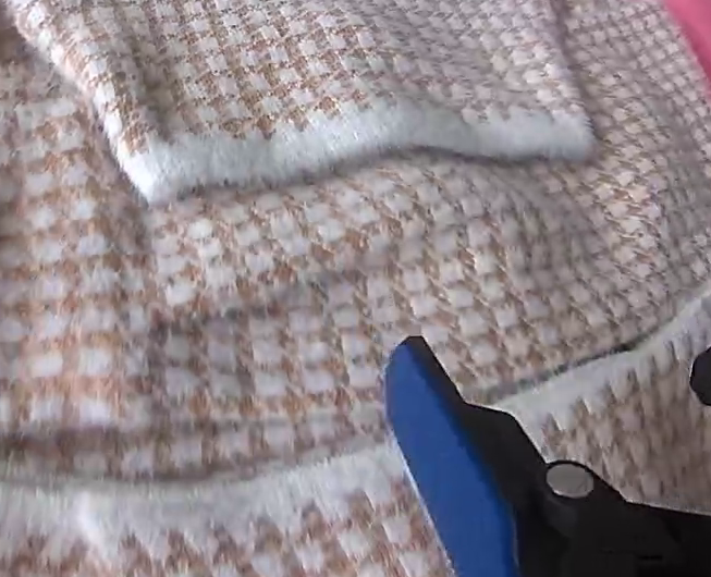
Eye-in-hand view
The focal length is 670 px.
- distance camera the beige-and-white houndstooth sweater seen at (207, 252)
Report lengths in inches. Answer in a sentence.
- Looking through the camera, the beige-and-white houndstooth sweater seen at (207, 252) is about 8.0 inches away.
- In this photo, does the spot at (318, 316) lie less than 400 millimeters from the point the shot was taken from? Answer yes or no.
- yes
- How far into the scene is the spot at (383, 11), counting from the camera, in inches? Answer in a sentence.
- Measured from the camera, the spot at (383, 11) is 10.9 inches away.
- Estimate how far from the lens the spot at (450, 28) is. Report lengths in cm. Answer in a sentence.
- In camera coordinates, the spot at (450, 28) has a depth of 29.3 centimeters.
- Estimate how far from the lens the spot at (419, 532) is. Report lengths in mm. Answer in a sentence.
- The spot at (419, 532) lies at roughly 183 millimeters from the camera.
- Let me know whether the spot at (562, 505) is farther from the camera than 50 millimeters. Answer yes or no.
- yes
